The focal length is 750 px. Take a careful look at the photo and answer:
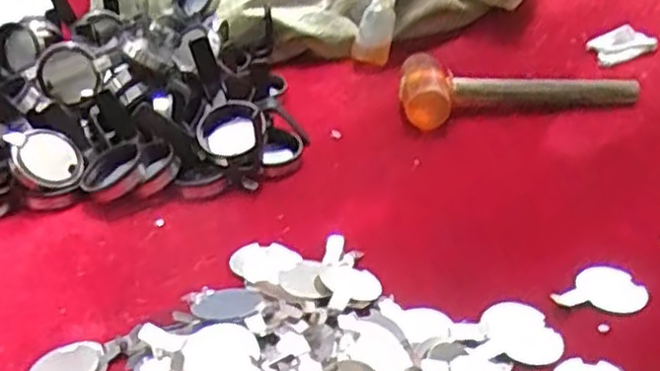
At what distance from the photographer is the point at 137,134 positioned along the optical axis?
0.812 metres

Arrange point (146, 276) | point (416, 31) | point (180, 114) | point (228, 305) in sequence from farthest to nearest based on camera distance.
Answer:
point (416, 31) → point (180, 114) → point (146, 276) → point (228, 305)

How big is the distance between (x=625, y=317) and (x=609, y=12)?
0.662 m

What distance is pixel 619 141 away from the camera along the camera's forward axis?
32.90 inches

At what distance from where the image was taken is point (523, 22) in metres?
1.111

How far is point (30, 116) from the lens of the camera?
31.69 inches

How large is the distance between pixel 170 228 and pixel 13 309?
0.545 feet

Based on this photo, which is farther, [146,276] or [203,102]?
[203,102]

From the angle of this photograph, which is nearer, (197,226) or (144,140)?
(197,226)

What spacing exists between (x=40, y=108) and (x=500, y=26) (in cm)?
64.8

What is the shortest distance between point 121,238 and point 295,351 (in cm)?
28.7

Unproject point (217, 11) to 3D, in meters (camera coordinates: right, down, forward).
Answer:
(-0.154, -0.238, 1.025)

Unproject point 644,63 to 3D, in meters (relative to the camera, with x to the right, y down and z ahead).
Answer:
(0.415, -0.160, 0.994)

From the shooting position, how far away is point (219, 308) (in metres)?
0.573

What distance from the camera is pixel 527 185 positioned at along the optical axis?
73.9 cm

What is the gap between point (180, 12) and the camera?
3.541 ft

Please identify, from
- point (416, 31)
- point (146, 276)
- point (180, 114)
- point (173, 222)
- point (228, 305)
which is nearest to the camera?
point (228, 305)

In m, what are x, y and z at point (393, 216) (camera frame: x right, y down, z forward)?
(0.062, 0.031, 0.735)

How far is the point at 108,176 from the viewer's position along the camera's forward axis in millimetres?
781

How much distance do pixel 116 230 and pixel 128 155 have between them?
0.310 ft

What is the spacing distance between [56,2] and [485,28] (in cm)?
62.0

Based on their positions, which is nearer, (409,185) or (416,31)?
(409,185)

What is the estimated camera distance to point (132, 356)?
55.5 centimetres
